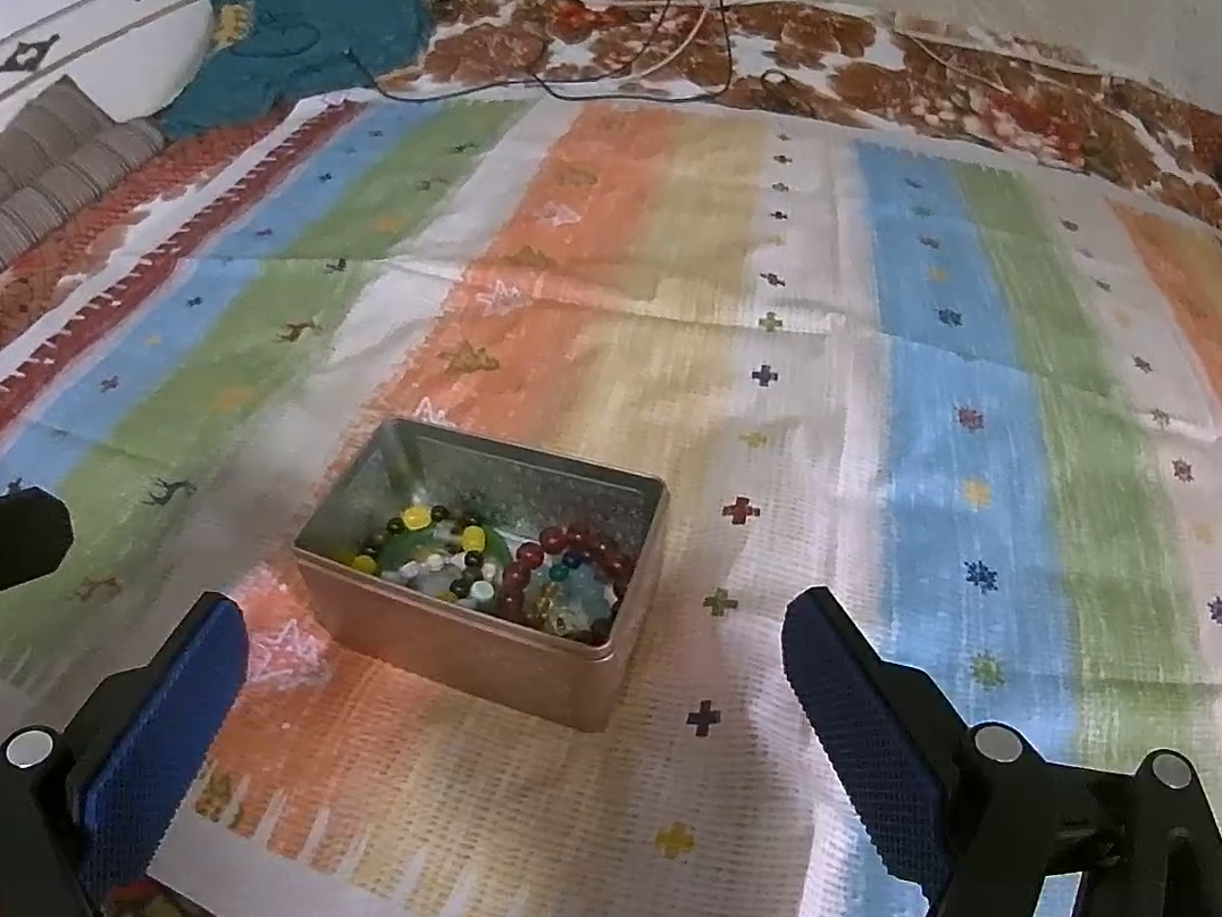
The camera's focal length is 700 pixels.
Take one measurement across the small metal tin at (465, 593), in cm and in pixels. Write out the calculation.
Real size ≈ 11.2 cm
Opposite edges: (438, 681), (513, 445)
Apparent size = √((513 − 438)² + (681 − 445)²) = 248 px
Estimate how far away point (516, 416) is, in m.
0.42
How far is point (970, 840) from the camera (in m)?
0.05
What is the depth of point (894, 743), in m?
0.07
